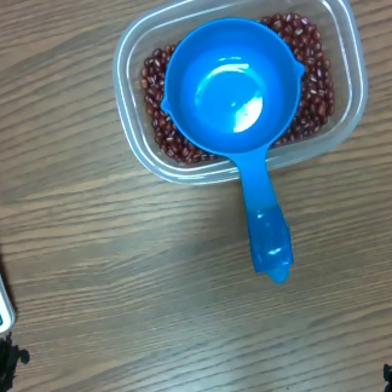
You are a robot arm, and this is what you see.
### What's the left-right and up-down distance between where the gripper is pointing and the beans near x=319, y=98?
8.0cm to the right and 3.1cm up

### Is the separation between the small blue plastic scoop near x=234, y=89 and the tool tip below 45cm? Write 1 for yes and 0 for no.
1

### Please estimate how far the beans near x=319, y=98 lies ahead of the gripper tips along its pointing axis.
22.0cm

